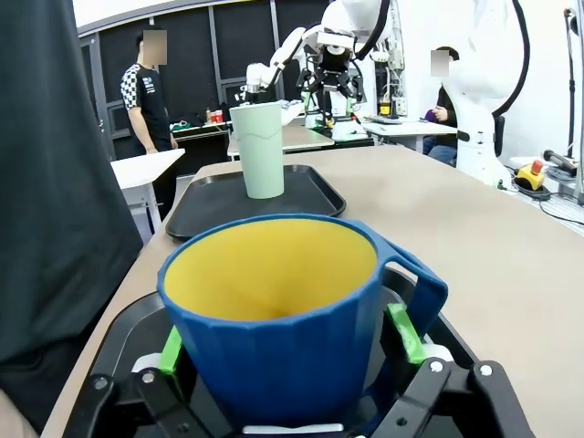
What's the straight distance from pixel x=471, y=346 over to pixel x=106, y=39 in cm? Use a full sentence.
From pixel x=471, y=346 to pixel x=106, y=39 it is 530.6 centimeters.

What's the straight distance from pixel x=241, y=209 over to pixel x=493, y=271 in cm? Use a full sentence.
From pixel x=241, y=209 to pixel x=493, y=271 it is 36.7 centimeters.

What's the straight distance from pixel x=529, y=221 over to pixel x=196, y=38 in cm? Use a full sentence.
From pixel x=529, y=221 to pixel x=196, y=38 it is 477.1 centimeters.

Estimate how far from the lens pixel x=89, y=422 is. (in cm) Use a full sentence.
The depth of pixel x=89, y=422 is 6.7 centimeters.

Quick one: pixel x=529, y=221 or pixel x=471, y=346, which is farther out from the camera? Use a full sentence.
Between pixel x=471, y=346 and pixel x=529, y=221, the one lying at greater depth is pixel x=529, y=221.

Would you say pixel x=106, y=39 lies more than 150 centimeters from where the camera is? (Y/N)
Y

